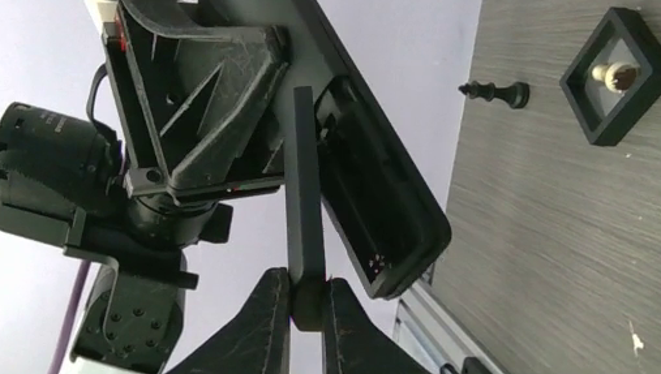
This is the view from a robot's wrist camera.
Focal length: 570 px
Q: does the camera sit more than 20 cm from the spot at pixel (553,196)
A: yep
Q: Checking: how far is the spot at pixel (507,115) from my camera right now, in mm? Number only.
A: 552
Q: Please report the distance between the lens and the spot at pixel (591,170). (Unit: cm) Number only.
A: 42.9
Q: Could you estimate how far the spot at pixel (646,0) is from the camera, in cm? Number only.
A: 39.3
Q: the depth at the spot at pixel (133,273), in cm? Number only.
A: 31.7
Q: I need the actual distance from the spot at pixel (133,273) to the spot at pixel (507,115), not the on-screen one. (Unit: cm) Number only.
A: 38.6
